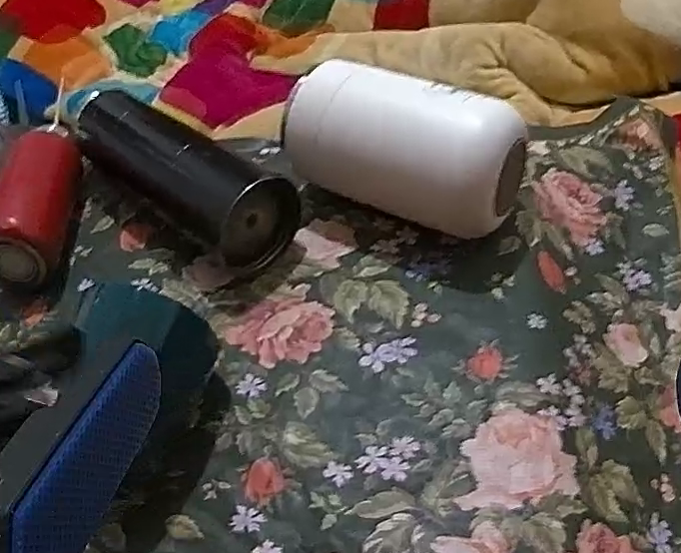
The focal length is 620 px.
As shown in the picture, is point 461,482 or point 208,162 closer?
point 461,482

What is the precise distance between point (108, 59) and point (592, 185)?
0.669 m

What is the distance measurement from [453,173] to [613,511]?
0.194 m

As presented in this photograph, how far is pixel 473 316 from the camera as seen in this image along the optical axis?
0.330m

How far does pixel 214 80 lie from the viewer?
688 mm

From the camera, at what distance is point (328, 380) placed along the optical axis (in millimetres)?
314

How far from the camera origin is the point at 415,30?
0.771 metres

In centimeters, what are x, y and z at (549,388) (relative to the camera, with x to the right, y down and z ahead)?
(10.2, 5.9, 29.4)

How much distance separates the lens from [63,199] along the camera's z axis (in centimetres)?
38.7

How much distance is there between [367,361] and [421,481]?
0.240 ft

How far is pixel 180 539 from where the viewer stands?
26.2cm

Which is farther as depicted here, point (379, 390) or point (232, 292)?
point (232, 292)

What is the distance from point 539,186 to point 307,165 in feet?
0.549

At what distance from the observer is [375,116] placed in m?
0.340

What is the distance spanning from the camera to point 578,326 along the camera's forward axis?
0.345 metres

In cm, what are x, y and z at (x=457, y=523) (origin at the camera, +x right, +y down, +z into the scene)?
(4.8, 11.0, 25.4)

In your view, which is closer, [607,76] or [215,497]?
[215,497]

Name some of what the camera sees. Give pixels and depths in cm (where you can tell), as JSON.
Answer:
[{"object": "black flask", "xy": [193, 178], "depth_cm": 34.6}, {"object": "white tumbler", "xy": [407, 148], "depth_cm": 33.1}, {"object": "patchwork blanket", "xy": [193, 23]}, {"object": "red bottle", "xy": [28, 210], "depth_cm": 35.5}, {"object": "floral cloth", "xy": [432, 392], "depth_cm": 30.2}]
